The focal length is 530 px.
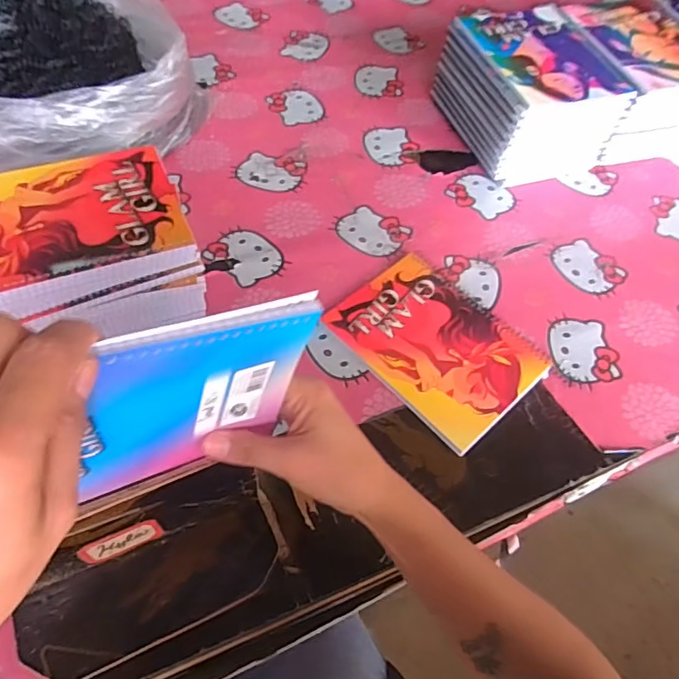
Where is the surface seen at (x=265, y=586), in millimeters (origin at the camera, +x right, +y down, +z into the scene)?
(-58, 195, 414)

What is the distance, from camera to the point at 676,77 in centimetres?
69.0

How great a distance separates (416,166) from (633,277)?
305 millimetres

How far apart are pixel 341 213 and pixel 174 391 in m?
0.446

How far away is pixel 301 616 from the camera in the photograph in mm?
414

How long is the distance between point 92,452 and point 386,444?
28.9 cm

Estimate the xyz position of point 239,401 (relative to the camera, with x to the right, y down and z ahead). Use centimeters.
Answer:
(-5.9, 3.7, 31.5)

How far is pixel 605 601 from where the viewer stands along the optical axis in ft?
4.427

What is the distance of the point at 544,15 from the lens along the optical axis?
2.460ft

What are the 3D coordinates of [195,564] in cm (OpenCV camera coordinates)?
(-11.5, 18.0, 41.8)

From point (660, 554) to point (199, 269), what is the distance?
1.435m

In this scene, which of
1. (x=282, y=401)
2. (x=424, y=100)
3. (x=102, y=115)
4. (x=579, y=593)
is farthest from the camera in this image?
(x=579, y=593)

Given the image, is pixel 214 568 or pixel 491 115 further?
pixel 491 115

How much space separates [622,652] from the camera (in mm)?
1283

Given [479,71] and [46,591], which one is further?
[479,71]

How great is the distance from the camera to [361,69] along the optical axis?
84.9cm

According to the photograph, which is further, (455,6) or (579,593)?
(579,593)

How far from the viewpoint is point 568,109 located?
0.649 metres

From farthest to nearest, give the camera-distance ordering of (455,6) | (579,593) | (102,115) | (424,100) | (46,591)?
(579,593), (455,6), (424,100), (102,115), (46,591)

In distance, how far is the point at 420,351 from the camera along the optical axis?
1.806ft

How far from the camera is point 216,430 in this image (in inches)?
13.05

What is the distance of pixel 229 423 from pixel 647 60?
0.722 meters

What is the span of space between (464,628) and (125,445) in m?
0.253
